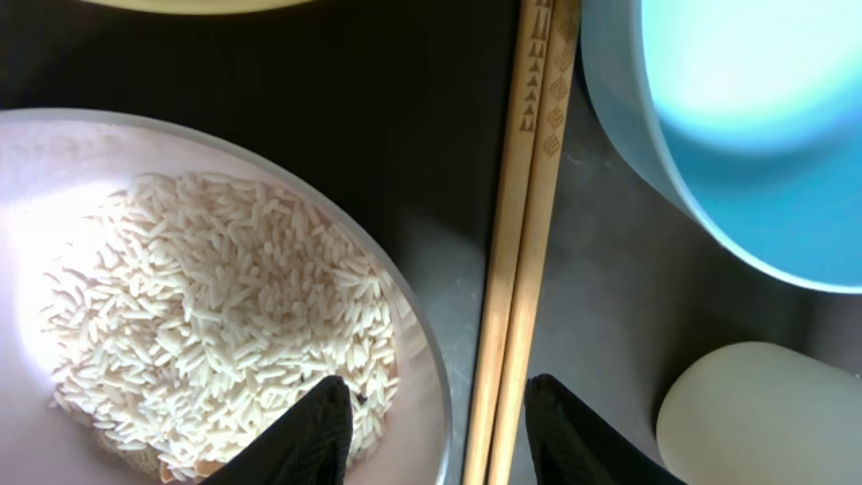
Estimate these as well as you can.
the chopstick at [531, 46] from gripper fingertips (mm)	88
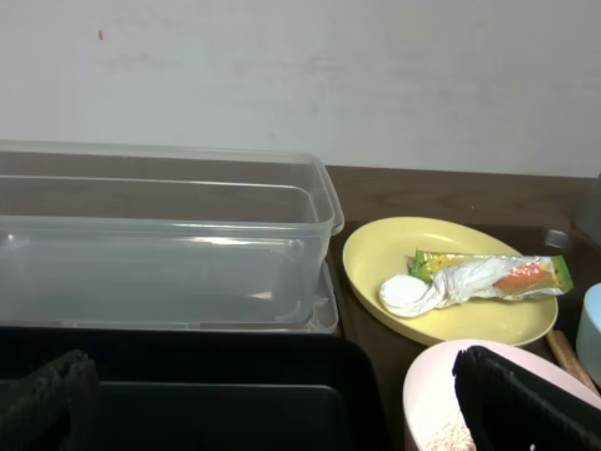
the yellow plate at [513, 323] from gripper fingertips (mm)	320
